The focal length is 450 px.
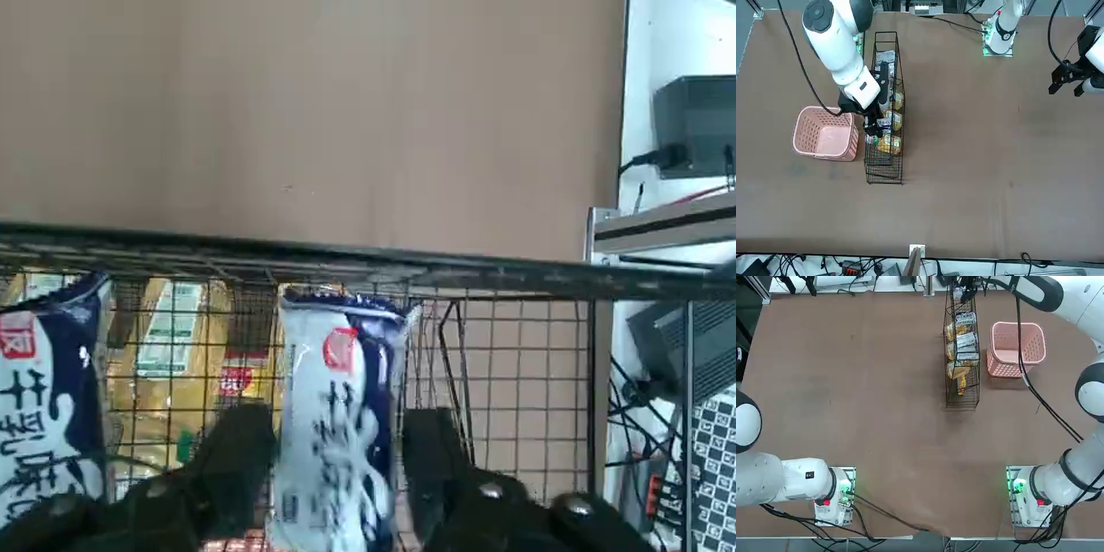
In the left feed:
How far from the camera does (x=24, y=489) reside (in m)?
0.14

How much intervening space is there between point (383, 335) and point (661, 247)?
1.554 feet

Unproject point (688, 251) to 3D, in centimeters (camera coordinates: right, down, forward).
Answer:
(43.3, -3.4, 60.3)

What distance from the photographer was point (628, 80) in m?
0.60

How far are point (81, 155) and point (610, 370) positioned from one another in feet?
2.24

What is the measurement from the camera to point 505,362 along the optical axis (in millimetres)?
561

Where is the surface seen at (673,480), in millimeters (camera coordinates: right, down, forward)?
(394, 265, 571)

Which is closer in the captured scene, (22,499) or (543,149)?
(22,499)

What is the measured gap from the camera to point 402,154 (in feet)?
1.81

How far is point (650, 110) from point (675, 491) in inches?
19.74

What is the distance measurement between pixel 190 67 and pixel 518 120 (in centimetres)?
40.0

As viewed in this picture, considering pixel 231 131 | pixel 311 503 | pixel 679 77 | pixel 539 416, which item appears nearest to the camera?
pixel 311 503

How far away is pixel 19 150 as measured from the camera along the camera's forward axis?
0.48 metres

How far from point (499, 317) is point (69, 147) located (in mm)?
529

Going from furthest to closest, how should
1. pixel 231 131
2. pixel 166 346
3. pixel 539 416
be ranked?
pixel 539 416
pixel 231 131
pixel 166 346

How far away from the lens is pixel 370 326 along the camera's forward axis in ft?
0.39

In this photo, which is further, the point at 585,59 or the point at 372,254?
the point at 585,59

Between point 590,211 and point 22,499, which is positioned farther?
point 590,211

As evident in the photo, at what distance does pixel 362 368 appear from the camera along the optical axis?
0.391 feet

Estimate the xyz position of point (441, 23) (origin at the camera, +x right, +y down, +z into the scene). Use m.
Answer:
(0.093, -0.316, 0.567)

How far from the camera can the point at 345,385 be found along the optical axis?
0.12m

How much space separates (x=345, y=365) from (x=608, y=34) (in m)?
0.68

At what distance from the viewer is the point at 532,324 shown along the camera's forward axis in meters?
0.57
